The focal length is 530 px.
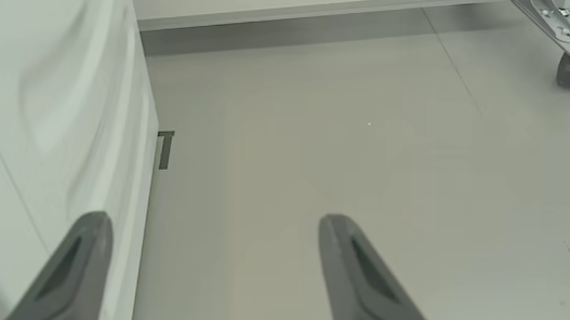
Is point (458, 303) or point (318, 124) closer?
point (458, 303)

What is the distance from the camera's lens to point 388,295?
0.299 feet

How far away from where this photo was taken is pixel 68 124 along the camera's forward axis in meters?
0.390

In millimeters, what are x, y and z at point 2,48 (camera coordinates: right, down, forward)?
(-161, -66, 291)

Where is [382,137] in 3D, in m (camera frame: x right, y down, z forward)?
(0.128, -0.029, 0.758)

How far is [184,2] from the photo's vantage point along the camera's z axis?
822mm

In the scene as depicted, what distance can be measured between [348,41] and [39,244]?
2.433 ft

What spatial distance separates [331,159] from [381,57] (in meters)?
0.268

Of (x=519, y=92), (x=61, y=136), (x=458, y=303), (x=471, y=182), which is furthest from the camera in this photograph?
(x=519, y=92)

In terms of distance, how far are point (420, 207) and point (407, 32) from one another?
1.375ft

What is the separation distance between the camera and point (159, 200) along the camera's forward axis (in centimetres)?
66.5

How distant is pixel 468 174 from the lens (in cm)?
70.0

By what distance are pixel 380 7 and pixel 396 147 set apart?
0.255m

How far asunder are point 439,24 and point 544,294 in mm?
568

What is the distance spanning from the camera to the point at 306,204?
657 mm

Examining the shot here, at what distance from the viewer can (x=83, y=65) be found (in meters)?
0.451

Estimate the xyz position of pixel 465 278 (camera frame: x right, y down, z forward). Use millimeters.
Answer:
(183, 123, 574)

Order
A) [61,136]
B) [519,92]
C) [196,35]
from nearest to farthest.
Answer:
1. [61,136]
2. [519,92]
3. [196,35]

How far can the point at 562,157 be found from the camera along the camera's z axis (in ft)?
2.364

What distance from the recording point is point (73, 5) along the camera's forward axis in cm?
43.5

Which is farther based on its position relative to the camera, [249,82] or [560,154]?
[249,82]

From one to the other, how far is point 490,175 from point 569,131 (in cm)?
14.6
